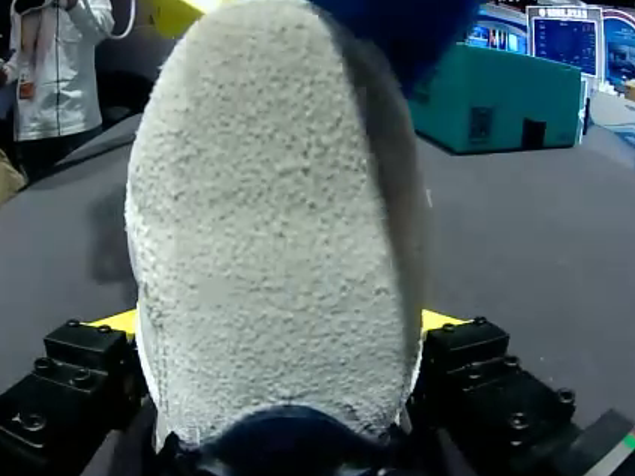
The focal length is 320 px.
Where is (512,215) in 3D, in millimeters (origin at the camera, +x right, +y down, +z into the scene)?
(170, -13, 238)

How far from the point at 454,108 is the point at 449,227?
0.701 feet

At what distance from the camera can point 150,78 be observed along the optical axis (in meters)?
2.062

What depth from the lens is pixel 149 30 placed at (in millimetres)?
1857

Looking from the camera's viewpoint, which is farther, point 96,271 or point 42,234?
point 42,234

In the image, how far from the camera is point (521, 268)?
7.11 inches

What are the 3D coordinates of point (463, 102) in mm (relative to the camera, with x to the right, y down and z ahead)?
(185, -158, 339)

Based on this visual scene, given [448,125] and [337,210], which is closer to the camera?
[337,210]

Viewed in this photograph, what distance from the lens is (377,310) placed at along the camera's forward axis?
0.199 feet

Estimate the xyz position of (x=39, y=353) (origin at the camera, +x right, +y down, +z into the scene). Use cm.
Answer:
(-14.4, 7.1, 11.4)

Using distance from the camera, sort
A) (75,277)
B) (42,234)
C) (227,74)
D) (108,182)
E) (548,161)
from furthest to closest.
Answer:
(548,161)
(108,182)
(42,234)
(75,277)
(227,74)

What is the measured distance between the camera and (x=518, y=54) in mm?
310

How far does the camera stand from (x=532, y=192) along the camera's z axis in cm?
27.4

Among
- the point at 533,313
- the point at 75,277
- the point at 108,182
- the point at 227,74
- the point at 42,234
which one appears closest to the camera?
the point at 227,74

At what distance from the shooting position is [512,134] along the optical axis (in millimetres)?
371

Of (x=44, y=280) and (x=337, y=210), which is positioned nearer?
(x=337, y=210)

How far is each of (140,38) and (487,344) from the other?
2785 millimetres

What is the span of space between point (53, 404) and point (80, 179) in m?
0.407

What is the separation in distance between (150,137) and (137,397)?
0.245ft

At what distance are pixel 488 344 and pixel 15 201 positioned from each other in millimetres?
482

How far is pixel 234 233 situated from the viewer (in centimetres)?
5.5

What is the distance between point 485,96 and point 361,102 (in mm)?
379

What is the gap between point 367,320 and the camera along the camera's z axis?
0.060m
